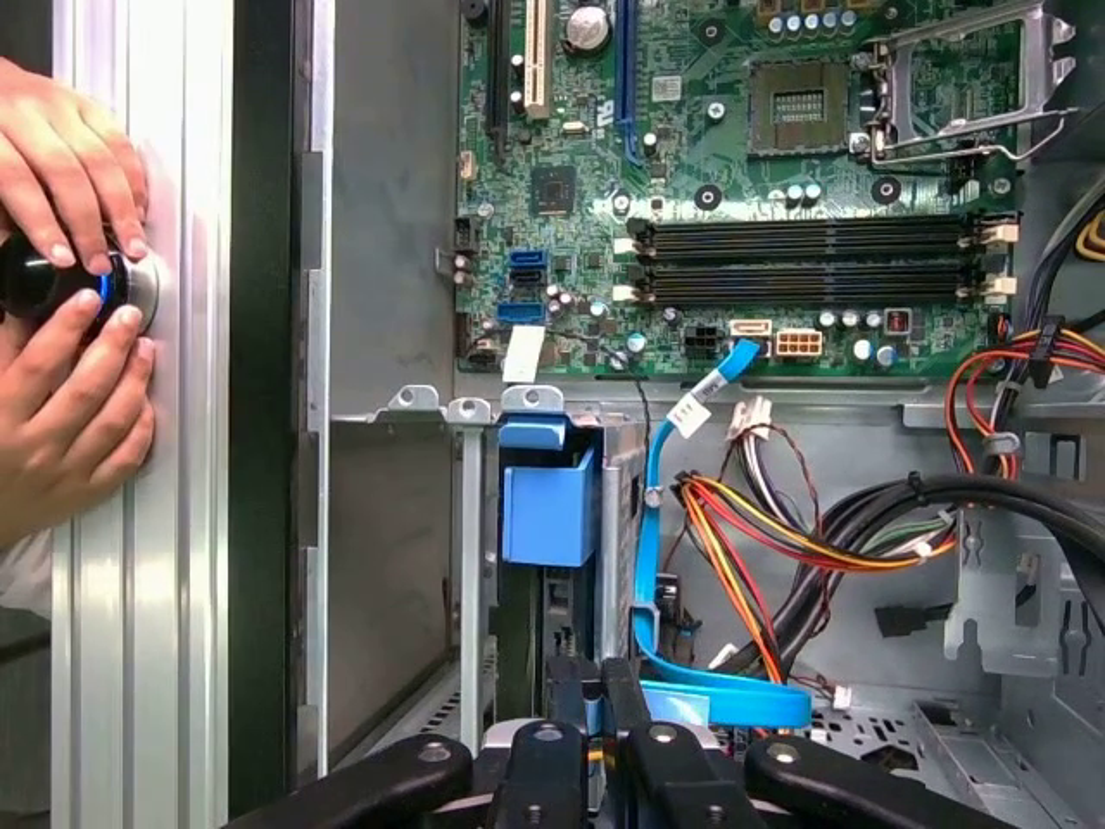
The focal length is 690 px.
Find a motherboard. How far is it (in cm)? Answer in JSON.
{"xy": [693, 177], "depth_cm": 30.9}
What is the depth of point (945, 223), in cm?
28.2
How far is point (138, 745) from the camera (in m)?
0.404
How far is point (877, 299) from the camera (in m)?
0.288
